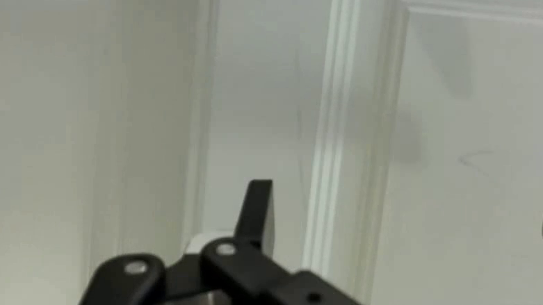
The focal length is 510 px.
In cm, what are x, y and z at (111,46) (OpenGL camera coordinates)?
(-8.9, 6.0, -29.1)

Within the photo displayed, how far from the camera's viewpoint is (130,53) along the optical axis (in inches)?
11.28

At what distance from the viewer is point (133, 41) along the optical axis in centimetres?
28.5

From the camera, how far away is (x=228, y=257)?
114 mm

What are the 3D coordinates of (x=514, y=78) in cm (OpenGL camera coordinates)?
(10.7, 3.3, -21.6)

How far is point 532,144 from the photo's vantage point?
217mm

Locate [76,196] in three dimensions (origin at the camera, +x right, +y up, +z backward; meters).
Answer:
(-0.114, -0.026, -0.312)

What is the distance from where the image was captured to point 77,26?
0.975ft

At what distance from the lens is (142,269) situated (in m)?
0.110

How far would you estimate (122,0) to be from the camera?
0.285 metres

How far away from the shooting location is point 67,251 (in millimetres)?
320

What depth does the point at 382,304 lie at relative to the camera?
24.7 cm
